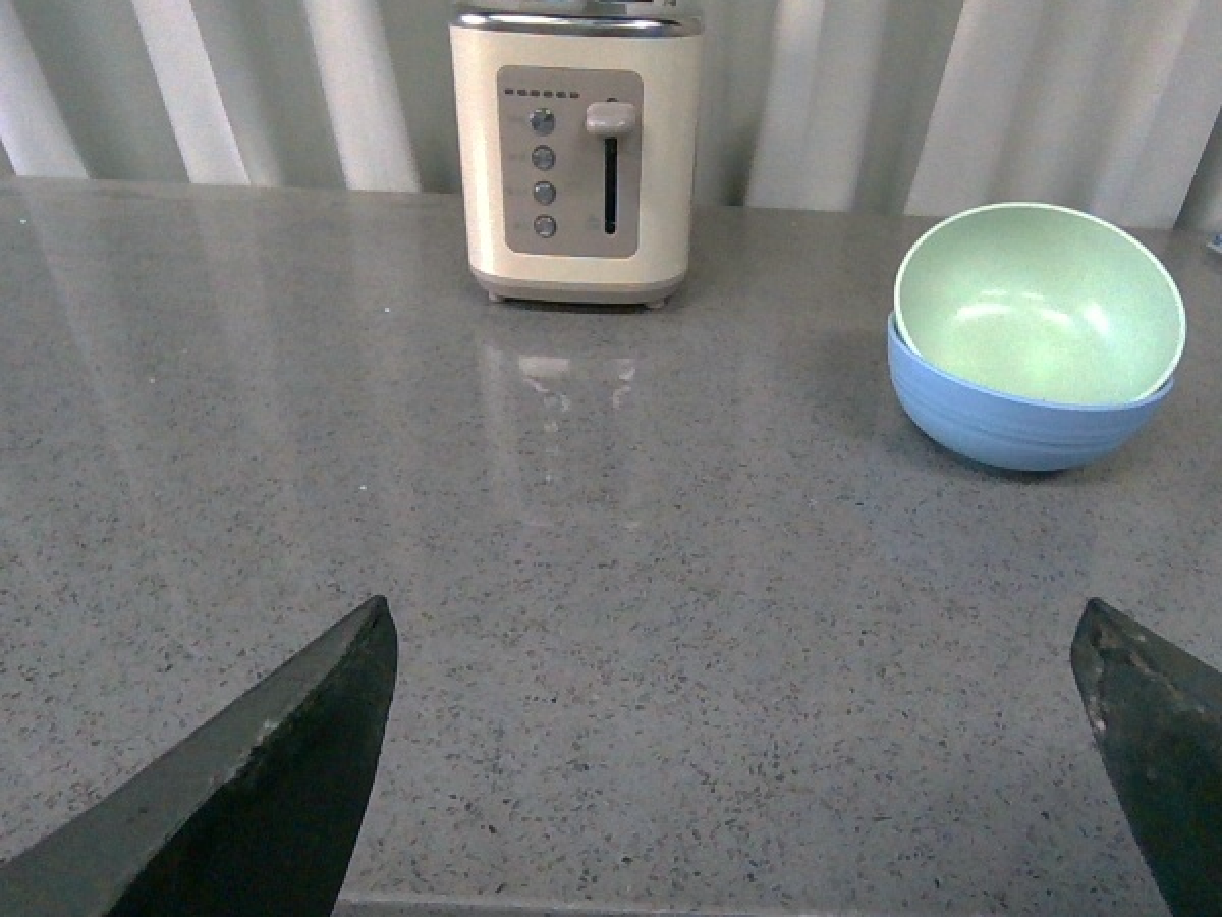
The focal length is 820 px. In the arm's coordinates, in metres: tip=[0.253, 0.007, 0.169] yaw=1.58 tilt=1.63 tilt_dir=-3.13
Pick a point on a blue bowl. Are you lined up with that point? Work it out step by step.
Blue bowl: pixel (998, 428)
Where the gripper would land, going straight down: below the picture
Offset right in the picture ≈ 0.151 m
Offset up in the picture ≈ 0.250 m
Picture right, in the arm's axes = (cos(yaw), sin(yaw)) = (cos(1.58), sin(1.58)) = (-0.009, 1.000)
Picture up, in the arm's axes = (-sin(yaw), cos(yaw)) = (-1.000, -0.009)
Move = offset right · picture right + offset up · picture up = 0.151 · (-0.009, 1.000) + 0.250 · (-1.000, -0.009) = (-0.251, 0.149) m
New position = tip + move = (0.253, 0.007) + (-0.251, 0.149) = (0.002, 0.156) m
Length of the move = √((-0.251)² + 0.149²) = 0.292 m
Lined up (within 0.02 m)? 0.292 ≥ 0.02, so no
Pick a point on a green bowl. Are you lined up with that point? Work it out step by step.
Green bowl: pixel (1029, 300)
Where the gripper would land, going straight down: below the picture
Offset right in the picture ≈ 0.198 m
Offset up in the picture ≈ 0.344 m
Picture right, in the arm's axes = (cos(yaw), sin(yaw)) = (cos(1.58), sin(1.58)) = (-0.009, 1.000)
Picture up, in the arm's axes = (-sin(yaw), cos(yaw)) = (-1.000, -0.009)
Move = offset right · picture right + offset up · picture up = 0.198 · (-0.009, 1.000) + 0.344 · (-1.000, -0.009) = (-0.346, 0.195) m
New position = tip + move = (0.253, 0.007) + (-0.346, 0.195) = (-0.093, 0.202) m
Length of the move = √((-0.346)² + 0.195²) = 0.397 m
Lined up (within 0.02 m)? 0.397 ≥ 0.02, so no
